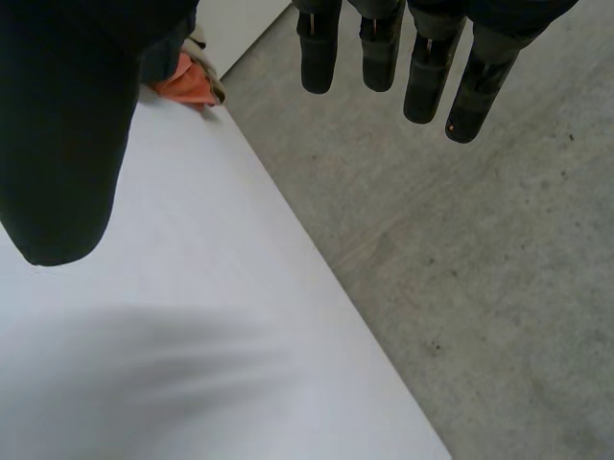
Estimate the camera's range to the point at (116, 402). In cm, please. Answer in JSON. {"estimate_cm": 20.3}
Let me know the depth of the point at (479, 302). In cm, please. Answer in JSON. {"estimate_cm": 57.0}
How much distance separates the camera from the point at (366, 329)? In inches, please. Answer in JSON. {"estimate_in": 24.6}
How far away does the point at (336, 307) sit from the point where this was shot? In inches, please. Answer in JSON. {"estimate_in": 22.9}
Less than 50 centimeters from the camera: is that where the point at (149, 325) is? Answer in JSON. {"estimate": true}
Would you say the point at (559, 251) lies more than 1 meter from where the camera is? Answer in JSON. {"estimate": false}
